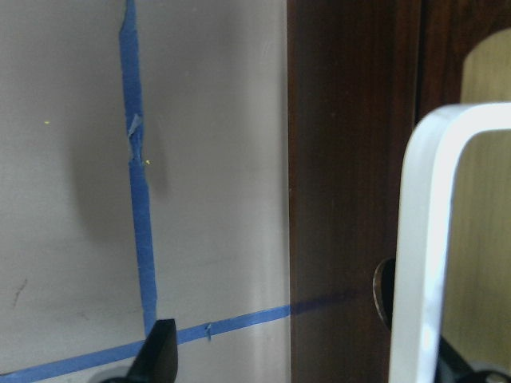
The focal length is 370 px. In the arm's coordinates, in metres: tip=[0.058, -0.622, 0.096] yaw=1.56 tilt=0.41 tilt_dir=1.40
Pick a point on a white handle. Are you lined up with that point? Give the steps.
White handle: at (423, 239)
Going straight down, the gripper lands at: (218, 254)
Error right in the picture ≈ 0.017 m
Error up in the picture ≈ 0.051 m
Picture right, in the arm's axes = (cos(yaw), sin(yaw)) = (cos(1.56), sin(1.56)) = (0.011, 1.000)
Picture up, in the arm's axes = (-sin(yaw), cos(yaw)) = (-1.000, 0.011)
Move = error right × picture right + error up × picture up = 0.017 × (0.011, 1.000) + 0.051 × (-1.000, 0.011) = (-0.051, 0.018) m
Goal = tip + move = (0.058, -0.622) + (-0.051, 0.018) = (0.007, -0.604) m
Length of the move = √((-0.051)² + 0.018²) = 0.054 m
Lined up (within 0.02 m)? 0.054 ≥ 0.02, so no
